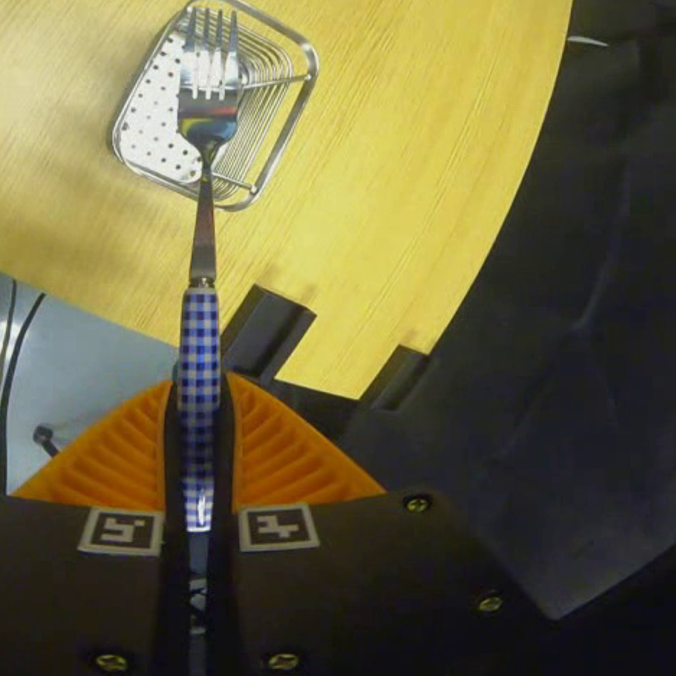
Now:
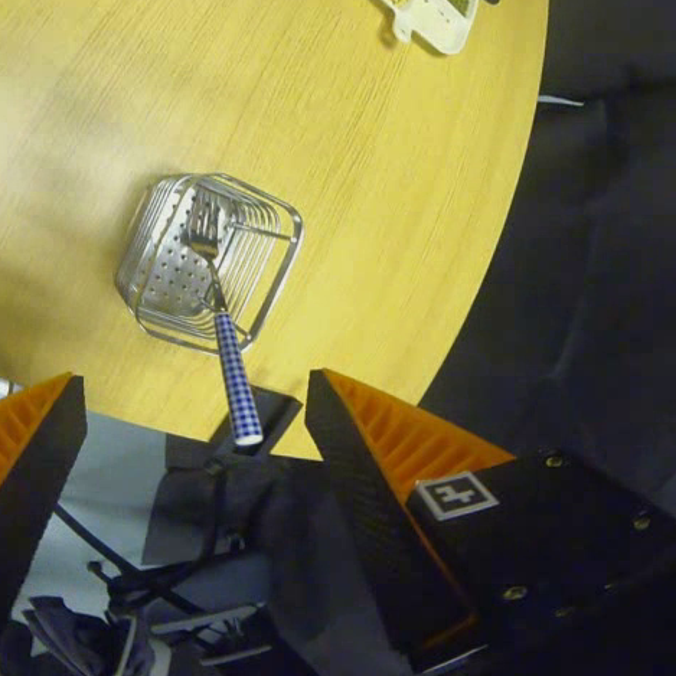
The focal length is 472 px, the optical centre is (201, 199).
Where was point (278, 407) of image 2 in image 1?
[289, 316]
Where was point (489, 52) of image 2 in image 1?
out of view
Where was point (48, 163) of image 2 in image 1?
[44, 17]
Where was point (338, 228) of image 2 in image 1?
[358, 109]
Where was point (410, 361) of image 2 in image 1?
[434, 282]
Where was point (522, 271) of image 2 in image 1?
[551, 206]
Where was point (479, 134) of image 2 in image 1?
[508, 40]
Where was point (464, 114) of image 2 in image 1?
[492, 17]
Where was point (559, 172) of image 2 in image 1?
[591, 104]
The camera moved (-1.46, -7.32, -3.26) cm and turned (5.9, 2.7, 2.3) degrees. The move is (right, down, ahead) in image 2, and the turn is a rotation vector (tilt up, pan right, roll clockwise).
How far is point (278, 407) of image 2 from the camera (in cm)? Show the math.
Match in image 1: (289, 316)
Lens distortion: too large to triangulate
Depth by eye ≈ 37.1 cm
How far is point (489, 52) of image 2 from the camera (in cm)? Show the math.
Match in image 1: out of view, so can't triangulate
Depth by eye ≈ 43.6 cm
